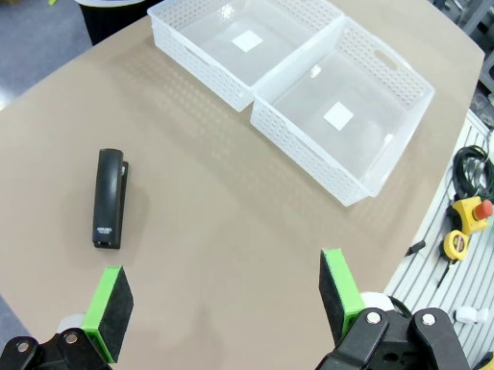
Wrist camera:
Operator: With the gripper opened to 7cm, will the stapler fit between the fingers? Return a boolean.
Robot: true
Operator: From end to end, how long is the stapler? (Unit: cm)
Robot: around 12cm
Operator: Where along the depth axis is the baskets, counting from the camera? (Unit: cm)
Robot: around 61cm
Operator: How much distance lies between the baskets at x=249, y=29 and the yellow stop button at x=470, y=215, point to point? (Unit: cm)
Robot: around 61cm
